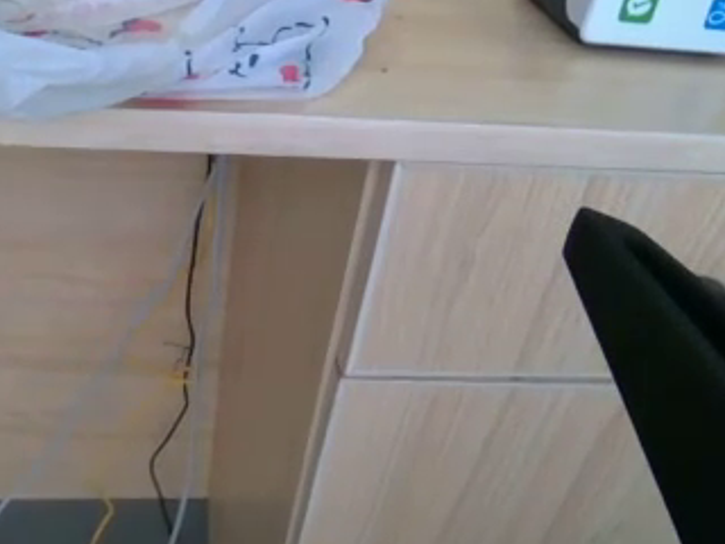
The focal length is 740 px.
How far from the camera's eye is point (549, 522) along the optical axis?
534 millimetres

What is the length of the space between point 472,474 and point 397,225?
0.678 ft

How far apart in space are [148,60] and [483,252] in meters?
0.189

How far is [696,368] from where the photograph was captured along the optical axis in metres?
0.106

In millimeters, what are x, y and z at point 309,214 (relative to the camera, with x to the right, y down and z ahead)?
(-36, -36, 462)

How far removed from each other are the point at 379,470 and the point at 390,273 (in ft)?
0.511

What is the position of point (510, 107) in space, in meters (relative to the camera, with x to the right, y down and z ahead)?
(0.063, -0.072, 0.341)

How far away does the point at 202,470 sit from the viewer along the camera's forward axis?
3.734 feet

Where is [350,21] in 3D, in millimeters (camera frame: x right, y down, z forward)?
(-7, -114, 341)

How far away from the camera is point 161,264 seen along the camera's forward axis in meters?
0.895

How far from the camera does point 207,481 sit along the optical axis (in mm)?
1130

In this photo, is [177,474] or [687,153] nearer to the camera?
[687,153]

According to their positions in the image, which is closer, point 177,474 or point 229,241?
point 229,241

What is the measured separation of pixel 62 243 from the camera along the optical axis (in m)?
0.850

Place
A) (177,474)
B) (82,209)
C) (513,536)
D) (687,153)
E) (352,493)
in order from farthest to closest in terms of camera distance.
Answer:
1. (177,474)
2. (82,209)
3. (513,536)
4. (352,493)
5. (687,153)

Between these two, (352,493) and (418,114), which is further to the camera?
(352,493)

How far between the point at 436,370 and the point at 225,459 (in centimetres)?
53.5

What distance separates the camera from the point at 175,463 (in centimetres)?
112.9

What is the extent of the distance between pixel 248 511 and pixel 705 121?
1.727 ft

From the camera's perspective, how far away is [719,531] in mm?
101

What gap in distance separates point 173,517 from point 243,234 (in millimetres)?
605

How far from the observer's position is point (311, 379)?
451 millimetres

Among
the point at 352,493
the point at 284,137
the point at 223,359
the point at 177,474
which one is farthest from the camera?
the point at 177,474
